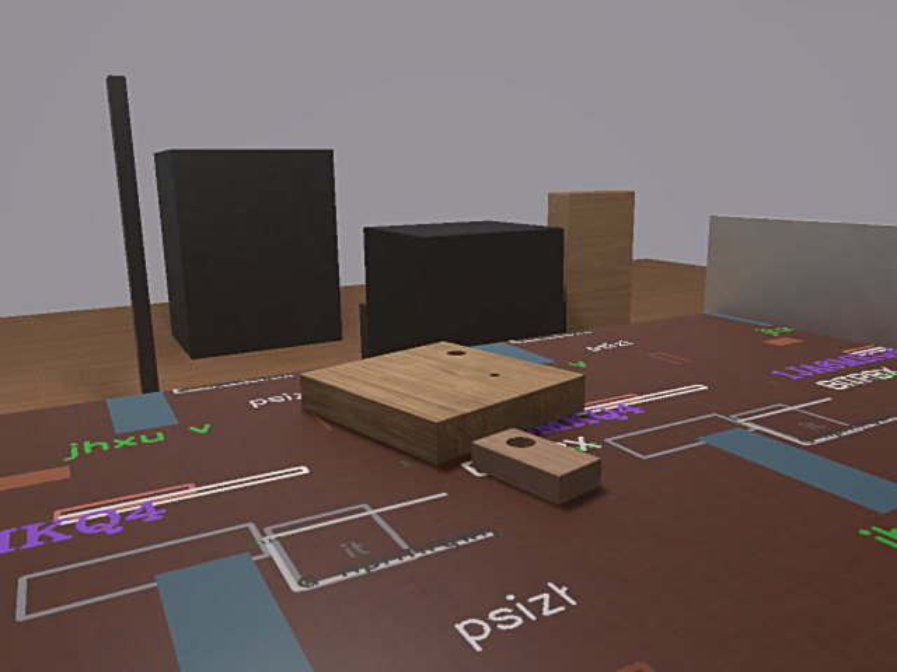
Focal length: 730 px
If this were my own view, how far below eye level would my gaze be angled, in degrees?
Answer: 13°.
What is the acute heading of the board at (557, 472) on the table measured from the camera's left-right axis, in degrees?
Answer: 49°.
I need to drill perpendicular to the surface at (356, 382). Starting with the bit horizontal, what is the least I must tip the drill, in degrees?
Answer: 90°.
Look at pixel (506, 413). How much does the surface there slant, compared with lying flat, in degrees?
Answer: 90°.
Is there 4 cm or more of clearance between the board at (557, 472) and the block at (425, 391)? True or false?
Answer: False.
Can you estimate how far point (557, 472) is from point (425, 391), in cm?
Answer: 15 cm.
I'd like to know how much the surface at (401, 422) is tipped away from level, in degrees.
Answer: 90°.
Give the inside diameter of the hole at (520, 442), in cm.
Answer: 2 cm.
